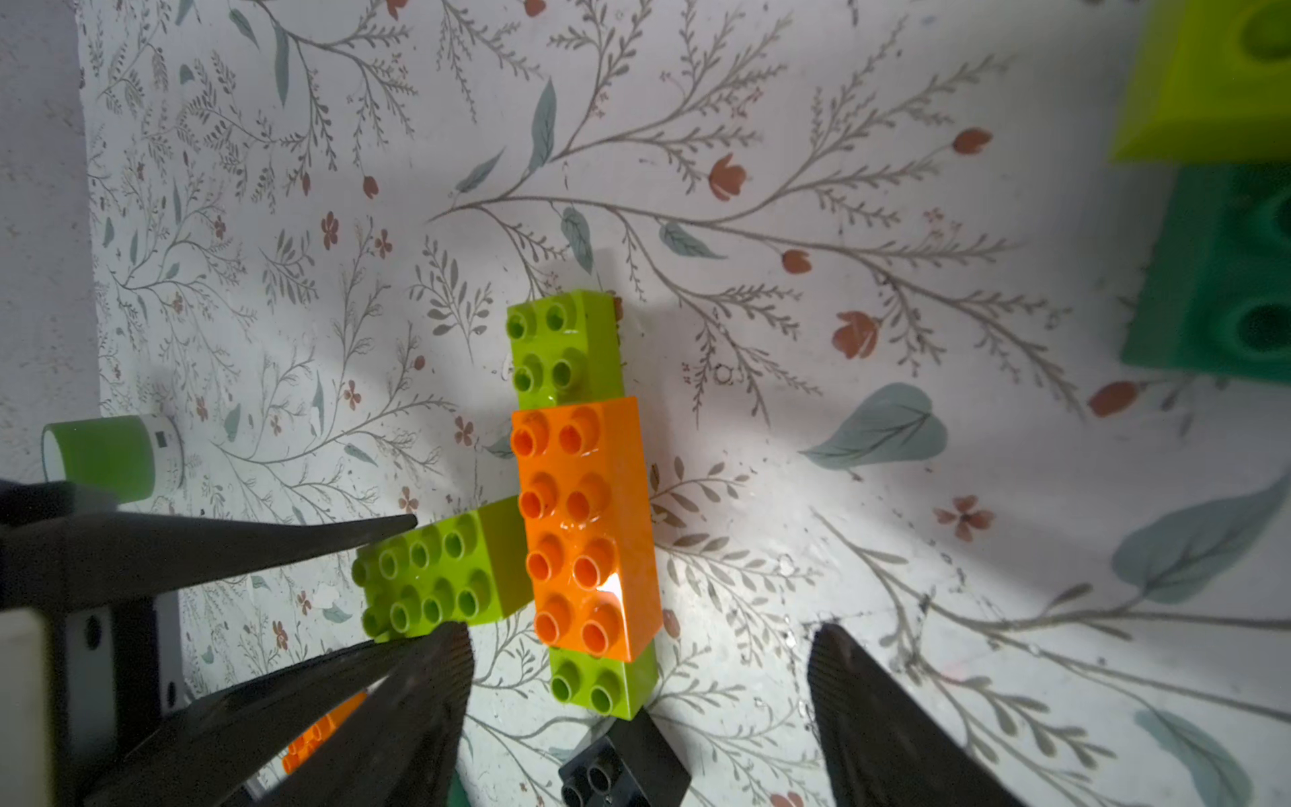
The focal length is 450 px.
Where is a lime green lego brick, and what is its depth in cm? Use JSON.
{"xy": [562, 331], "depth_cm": 13.8}
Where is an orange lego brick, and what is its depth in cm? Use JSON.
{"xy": [580, 455], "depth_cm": 11.7}
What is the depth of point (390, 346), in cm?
21.7
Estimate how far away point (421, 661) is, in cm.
8.0
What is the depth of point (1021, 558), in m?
0.11
